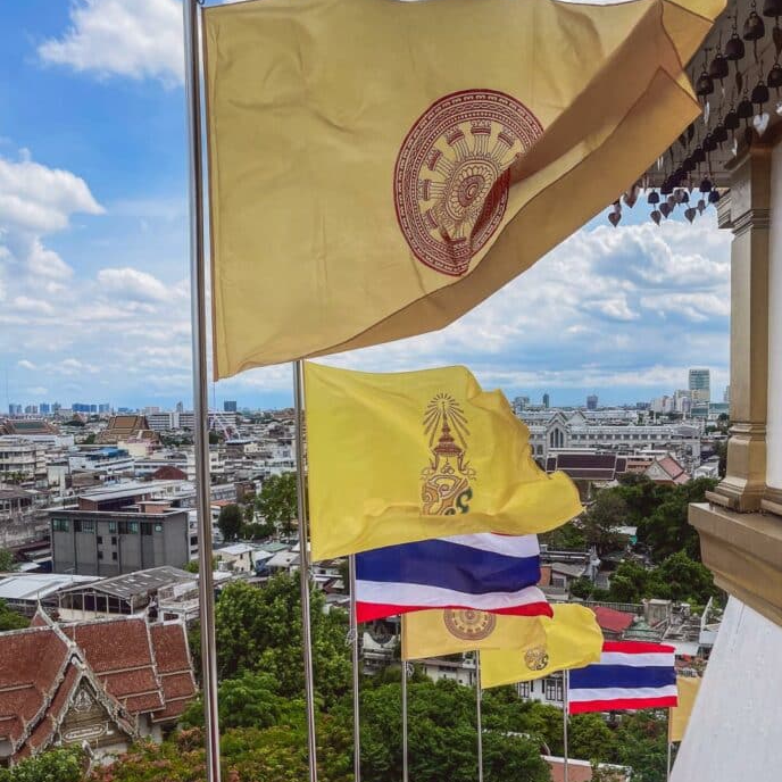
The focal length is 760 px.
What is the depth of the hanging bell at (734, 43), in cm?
335.9
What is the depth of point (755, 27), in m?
3.268
